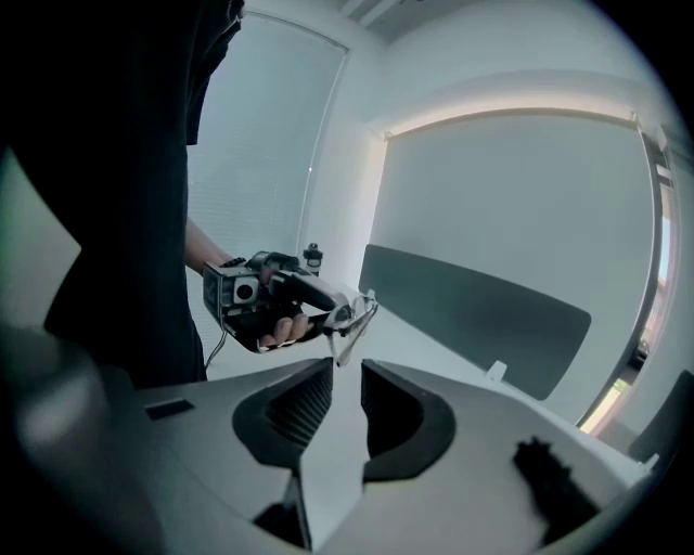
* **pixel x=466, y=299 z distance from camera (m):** 0.389
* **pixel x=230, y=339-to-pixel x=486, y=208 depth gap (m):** 0.150
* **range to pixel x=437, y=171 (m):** 0.626
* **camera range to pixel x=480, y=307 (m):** 0.354
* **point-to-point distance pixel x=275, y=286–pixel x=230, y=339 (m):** 0.261
